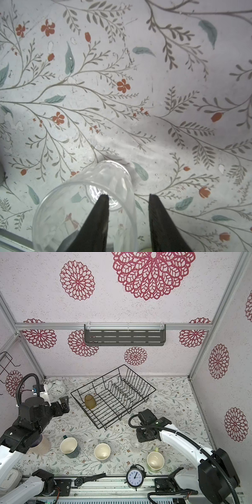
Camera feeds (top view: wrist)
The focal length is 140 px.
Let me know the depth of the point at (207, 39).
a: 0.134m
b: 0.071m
a
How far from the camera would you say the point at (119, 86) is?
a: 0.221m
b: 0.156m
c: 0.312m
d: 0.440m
b
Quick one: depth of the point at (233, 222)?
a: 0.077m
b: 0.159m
b
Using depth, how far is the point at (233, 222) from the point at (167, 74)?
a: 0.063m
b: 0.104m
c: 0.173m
c
